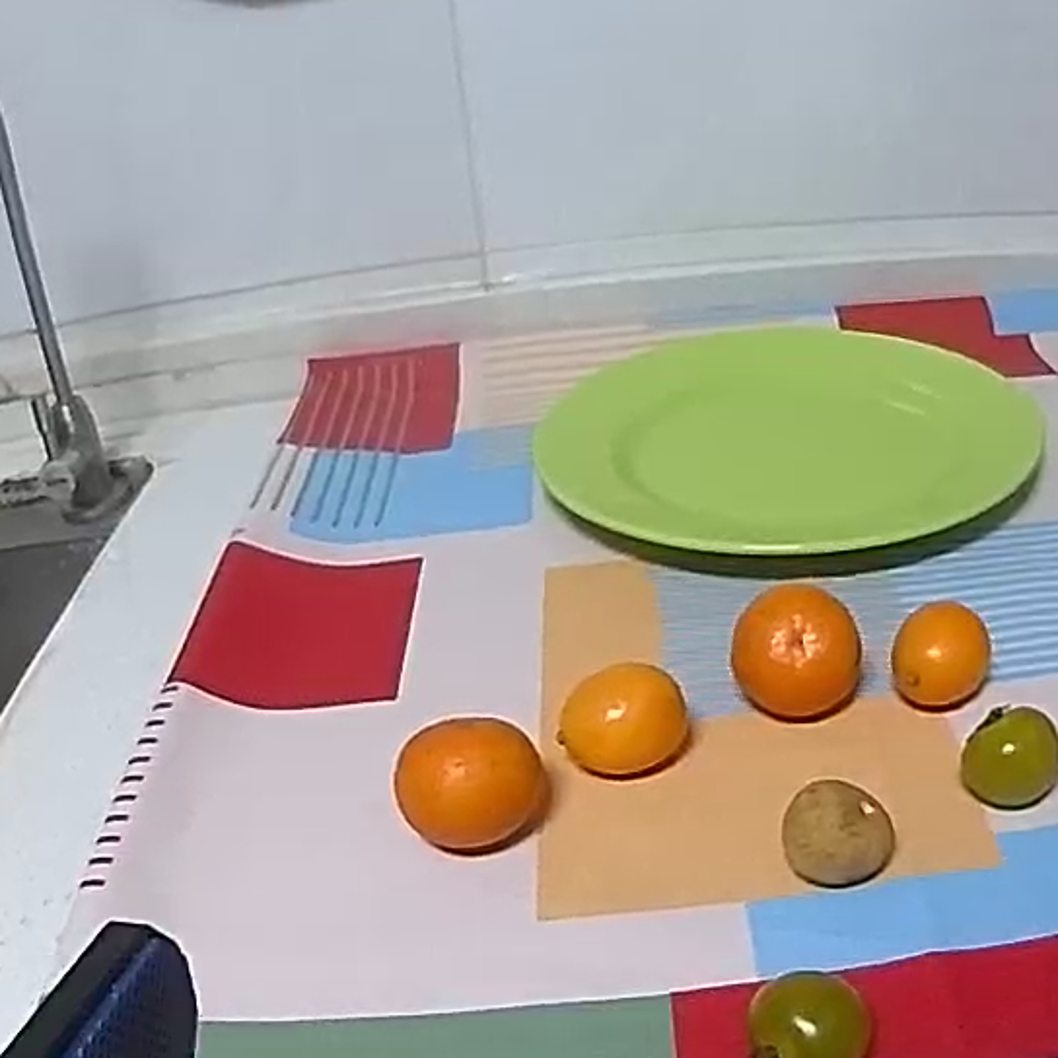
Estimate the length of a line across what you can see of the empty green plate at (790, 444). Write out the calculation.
Physical span ~ 21.6 cm
Edge pixels: (533, 458), (1044, 436)
Span in pixels = sqrt((1044 - 533)**2 + (458 - 436)**2) = 511 px
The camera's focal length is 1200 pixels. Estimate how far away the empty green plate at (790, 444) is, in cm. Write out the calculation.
Distance from the camera = focal length * physical span / span in pixels = 1200 * 21.6 / 511 = 50.7 cm
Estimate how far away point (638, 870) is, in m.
0.321
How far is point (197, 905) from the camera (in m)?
0.315
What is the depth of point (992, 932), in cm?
29.1
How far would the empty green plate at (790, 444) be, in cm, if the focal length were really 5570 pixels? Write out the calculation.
Distance from the camera = focal length * physical span / span in pixels = 5570 * 21.6 / 511 = 235.4 cm
